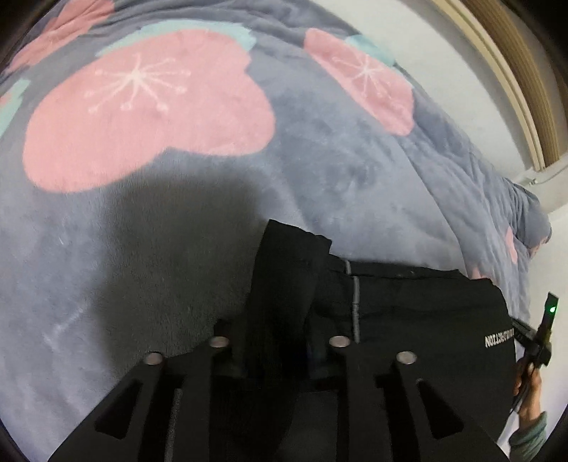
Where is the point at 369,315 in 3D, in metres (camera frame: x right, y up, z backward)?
(0.064, -0.052, -0.142)

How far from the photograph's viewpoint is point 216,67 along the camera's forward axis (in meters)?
0.15

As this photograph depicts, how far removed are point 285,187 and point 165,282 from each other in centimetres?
9.9

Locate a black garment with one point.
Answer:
[419,320]

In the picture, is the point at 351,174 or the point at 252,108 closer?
the point at 252,108

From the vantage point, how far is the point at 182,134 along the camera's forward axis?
12.5 cm

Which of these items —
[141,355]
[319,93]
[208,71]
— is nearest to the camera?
[141,355]

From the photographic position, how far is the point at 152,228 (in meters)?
0.10

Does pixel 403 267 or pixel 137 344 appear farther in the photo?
pixel 403 267

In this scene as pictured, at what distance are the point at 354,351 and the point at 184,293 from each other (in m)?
0.09

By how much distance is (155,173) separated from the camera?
0.369 feet

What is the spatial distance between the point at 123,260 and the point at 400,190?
10.19 inches

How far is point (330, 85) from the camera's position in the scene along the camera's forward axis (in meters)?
0.21

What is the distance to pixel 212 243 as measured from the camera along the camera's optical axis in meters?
0.12

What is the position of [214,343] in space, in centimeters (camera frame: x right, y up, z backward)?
(-2.7, -4.1, -7.9)

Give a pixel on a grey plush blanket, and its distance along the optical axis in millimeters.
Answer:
[320,160], 169 millimeters

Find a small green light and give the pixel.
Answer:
[552,309]

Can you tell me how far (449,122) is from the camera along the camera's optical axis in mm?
313

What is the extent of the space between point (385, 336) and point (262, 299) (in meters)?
0.10

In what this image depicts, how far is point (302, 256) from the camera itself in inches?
4.54
